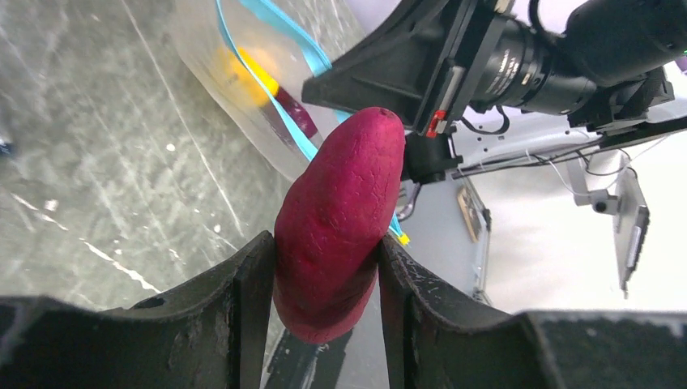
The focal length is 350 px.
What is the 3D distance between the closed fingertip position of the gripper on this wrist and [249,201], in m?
0.28

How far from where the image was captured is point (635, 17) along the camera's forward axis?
0.605ft

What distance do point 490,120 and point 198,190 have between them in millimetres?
427

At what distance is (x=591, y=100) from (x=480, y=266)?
741 millimetres

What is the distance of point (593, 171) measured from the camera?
32.39 inches

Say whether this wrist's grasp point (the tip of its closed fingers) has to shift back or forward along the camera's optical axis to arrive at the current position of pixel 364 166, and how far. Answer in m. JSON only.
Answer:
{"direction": "back", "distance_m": 0.032}

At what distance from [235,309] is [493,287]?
5.724 feet

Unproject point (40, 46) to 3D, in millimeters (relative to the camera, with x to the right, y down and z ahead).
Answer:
(-245, -122, 281)

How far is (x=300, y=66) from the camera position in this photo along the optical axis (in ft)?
0.73

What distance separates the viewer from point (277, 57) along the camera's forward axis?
8.30 inches

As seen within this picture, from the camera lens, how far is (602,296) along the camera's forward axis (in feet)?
4.77

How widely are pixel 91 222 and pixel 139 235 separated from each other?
3.8 centimetres

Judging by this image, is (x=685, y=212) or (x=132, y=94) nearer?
(x=132, y=94)

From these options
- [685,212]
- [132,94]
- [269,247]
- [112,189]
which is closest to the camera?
[269,247]

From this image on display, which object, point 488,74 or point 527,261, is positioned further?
point 527,261

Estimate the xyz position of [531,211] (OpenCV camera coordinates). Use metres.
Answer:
(0.684, 0.052, 1.256)

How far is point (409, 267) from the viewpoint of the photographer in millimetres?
102

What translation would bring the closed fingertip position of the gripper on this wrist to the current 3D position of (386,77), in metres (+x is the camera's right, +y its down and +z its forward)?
(0.035, -0.096, 0.081)

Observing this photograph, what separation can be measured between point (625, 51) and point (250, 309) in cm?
24.0

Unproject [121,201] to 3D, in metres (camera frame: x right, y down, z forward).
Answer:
(-0.194, 0.004, 0.306)

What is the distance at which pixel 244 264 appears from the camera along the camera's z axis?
4.04 inches

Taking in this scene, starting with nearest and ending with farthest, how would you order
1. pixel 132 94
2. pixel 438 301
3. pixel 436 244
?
pixel 438 301, pixel 132 94, pixel 436 244

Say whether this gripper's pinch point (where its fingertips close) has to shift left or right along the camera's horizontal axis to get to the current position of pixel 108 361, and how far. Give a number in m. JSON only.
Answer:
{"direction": "left", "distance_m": 0.025}

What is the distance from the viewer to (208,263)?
1.172 ft

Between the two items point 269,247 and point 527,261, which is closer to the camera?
point 269,247

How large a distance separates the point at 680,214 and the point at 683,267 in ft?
0.78

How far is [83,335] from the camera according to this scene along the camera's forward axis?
4.2 centimetres
